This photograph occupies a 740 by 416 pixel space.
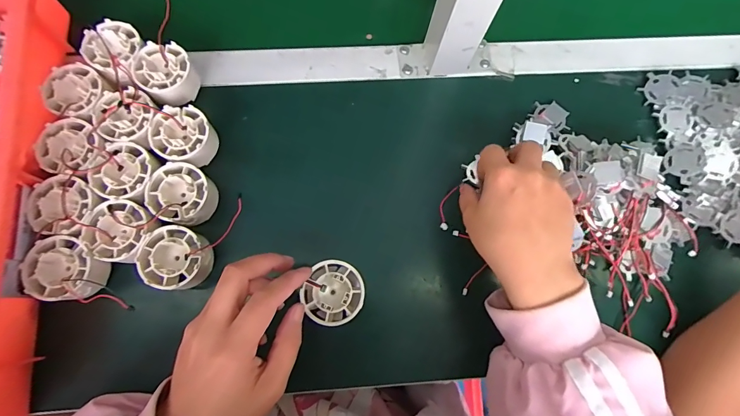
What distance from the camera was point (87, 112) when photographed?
0.347 metres

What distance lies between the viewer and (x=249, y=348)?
23.4 cm

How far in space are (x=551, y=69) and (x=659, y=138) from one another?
5.18 inches

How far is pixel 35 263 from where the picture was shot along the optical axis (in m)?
0.317

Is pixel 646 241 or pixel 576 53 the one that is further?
pixel 576 53

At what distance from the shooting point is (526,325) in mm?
259

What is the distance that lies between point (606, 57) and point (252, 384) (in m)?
0.471

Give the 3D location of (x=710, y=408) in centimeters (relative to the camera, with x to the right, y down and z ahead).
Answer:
(26.6, 15.7, 30.1)

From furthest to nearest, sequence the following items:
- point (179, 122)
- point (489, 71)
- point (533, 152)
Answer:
1. point (489, 71)
2. point (179, 122)
3. point (533, 152)

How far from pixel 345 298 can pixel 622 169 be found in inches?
10.25

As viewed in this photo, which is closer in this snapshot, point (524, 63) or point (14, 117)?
point (14, 117)

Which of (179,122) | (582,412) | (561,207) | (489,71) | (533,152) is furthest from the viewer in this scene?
(489,71)

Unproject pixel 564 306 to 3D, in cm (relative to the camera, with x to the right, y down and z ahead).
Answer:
(12.8, 6.5, 25.2)

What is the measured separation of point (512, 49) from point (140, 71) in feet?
1.243

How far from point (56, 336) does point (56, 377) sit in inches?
1.39

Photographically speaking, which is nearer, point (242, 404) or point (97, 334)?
point (242, 404)

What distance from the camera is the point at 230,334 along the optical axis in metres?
0.233

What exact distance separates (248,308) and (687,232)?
0.403 m

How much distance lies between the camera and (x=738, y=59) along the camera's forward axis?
17.03 inches

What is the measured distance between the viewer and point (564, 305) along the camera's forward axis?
252 mm

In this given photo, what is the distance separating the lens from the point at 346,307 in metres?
0.316

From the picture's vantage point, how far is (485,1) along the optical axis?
0.306 m

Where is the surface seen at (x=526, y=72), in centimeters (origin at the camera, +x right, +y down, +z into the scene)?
(17.1, -14.8, 41.5)
